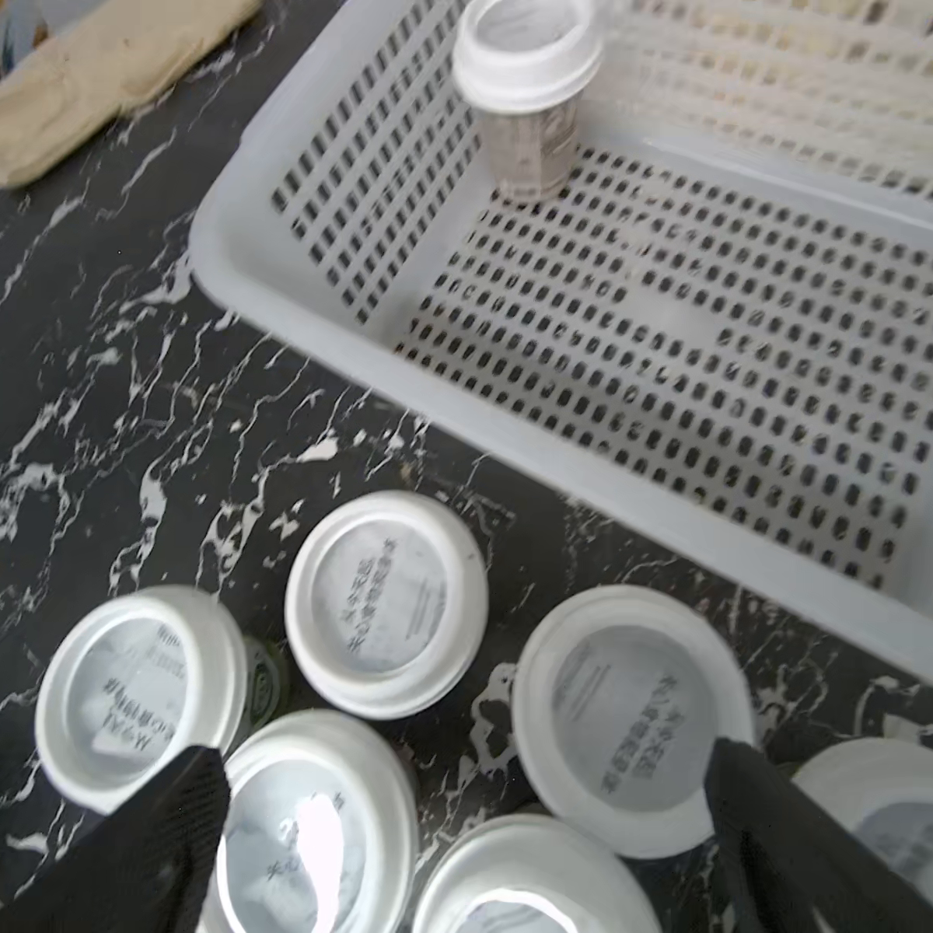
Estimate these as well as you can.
The basket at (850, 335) is positioned to the gripper's right.
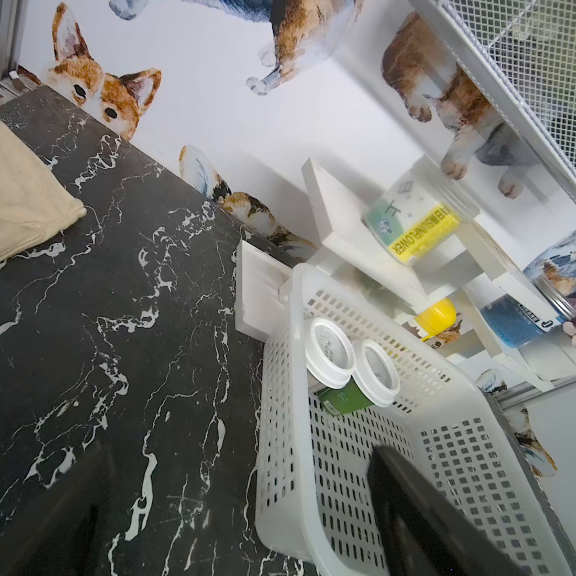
The basket at (316, 519) is positioned to the gripper's right.
